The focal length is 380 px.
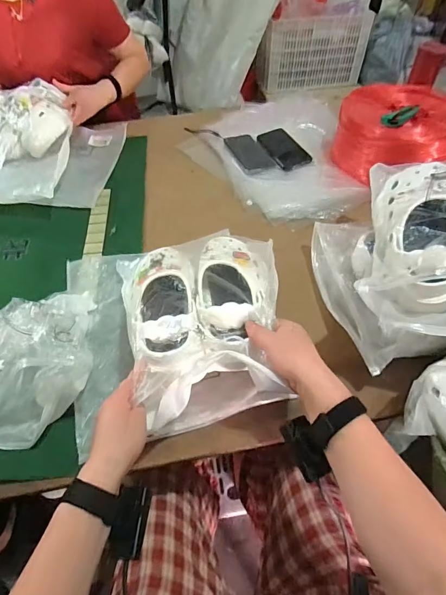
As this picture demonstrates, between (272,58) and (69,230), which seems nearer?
(69,230)

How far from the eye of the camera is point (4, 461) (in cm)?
52.2

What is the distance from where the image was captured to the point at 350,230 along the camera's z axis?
67.8cm

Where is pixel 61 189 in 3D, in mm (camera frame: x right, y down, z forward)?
(-362, -242, 840)

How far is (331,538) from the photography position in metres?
0.554

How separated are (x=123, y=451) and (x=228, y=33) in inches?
83.91

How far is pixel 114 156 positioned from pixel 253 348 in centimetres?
68.5

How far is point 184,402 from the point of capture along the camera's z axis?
1.566 ft

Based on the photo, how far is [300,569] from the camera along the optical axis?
20.99 inches

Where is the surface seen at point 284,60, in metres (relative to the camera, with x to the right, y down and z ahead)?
(0.327, -1.257, 1.997)

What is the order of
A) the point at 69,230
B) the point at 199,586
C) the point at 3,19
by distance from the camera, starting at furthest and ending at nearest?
1. the point at 3,19
2. the point at 69,230
3. the point at 199,586

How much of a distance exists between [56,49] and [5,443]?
3.041 feet

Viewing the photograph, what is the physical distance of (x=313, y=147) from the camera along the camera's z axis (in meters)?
0.886

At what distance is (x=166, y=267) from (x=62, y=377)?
0.714 ft

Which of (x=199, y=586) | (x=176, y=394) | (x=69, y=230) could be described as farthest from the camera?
(x=69, y=230)

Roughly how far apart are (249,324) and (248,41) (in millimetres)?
1898

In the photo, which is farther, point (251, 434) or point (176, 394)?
point (251, 434)

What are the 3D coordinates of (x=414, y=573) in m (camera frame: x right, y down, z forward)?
(0.161, 0.232, 0.317)

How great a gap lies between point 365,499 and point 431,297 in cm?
27.0

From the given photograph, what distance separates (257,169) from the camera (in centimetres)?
86.0

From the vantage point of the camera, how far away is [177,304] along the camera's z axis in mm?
521

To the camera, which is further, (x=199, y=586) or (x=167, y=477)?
(x=167, y=477)

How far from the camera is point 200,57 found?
1968 mm
